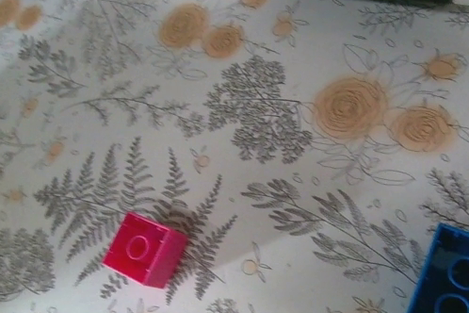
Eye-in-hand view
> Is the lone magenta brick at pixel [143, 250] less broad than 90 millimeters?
Yes
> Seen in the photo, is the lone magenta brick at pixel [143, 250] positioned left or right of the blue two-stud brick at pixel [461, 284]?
Left
